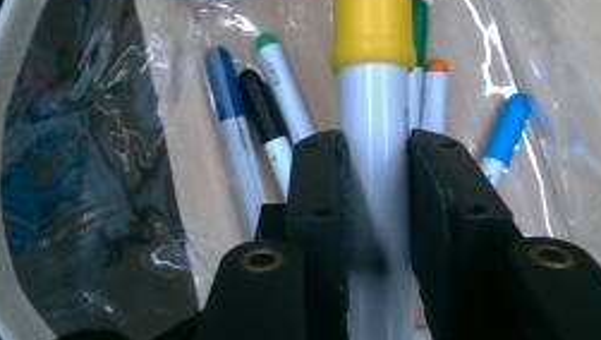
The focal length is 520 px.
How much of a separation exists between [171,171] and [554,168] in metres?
0.24

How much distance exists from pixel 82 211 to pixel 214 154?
99mm

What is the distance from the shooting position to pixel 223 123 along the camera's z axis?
0.31 meters

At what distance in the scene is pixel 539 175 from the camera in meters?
0.32

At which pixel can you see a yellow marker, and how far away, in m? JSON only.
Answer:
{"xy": [372, 29], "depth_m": 0.106}

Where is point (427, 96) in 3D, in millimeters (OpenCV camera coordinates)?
(78, -45, 311)

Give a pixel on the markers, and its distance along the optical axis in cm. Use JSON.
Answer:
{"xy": [243, 106], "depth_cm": 31.2}

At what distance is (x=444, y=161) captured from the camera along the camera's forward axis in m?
0.09

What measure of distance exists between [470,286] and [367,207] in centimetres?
3.1

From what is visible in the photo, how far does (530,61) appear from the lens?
1.070 feet

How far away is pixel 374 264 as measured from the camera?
10.0 cm

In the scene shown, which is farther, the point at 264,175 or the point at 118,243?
the point at 118,243

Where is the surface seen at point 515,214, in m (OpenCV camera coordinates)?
(0.135, 0.028, 0.319)

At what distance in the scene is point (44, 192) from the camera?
341 mm

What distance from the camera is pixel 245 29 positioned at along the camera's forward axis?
328 millimetres

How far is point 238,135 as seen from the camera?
1.016 ft

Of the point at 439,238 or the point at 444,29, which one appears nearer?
the point at 439,238

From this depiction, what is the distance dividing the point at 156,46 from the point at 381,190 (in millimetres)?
264

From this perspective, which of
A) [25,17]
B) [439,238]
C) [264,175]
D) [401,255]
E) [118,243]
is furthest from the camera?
[118,243]
